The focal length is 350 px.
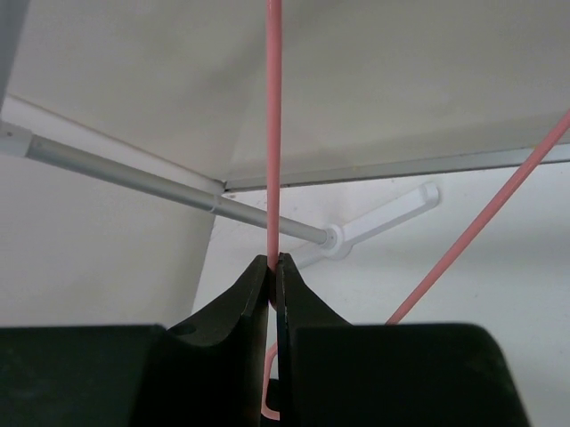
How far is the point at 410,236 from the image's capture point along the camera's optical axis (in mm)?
505

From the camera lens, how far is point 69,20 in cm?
40.1

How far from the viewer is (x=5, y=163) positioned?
26.76 inches

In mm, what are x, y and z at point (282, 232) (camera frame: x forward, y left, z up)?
(506, 6, -24)

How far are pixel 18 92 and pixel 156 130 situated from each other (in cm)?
26.4

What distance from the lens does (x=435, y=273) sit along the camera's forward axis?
0.449 metres

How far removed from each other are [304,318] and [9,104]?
848 millimetres

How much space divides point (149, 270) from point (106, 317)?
139mm

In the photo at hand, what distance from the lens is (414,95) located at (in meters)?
0.371

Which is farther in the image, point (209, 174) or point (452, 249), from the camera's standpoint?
point (209, 174)

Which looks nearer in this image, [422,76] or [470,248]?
[422,76]

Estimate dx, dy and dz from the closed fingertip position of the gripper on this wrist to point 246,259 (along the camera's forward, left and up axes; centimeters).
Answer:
(62.5, 8.4, -7.6)

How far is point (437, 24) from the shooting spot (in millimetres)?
271

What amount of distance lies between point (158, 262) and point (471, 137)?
751mm

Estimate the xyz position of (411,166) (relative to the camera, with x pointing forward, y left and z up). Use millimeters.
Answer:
(536, -191, 75)

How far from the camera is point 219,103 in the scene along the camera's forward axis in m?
0.513

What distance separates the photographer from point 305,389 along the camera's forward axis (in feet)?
0.099

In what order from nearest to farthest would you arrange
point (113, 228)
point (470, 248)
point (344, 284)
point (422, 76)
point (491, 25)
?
1. point (491, 25)
2. point (422, 76)
3. point (470, 248)
4. point (344, 284)
5. point (113, 228)

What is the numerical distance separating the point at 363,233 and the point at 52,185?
2.117ft

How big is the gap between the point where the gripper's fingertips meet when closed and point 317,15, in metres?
0.239

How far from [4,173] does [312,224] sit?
606 mm

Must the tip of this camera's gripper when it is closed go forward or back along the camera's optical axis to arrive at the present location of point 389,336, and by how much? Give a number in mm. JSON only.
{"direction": "back", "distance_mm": 116}

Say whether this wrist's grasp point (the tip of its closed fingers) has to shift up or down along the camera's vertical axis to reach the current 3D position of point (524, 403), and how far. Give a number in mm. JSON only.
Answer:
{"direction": "down", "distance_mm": 176}

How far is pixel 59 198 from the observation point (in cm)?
74.0

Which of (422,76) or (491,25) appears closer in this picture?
(491,25)

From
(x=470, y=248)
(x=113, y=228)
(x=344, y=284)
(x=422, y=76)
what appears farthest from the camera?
(x=113, y=228)

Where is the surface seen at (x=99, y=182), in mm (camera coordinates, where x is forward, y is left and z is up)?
(793, 425, 76)
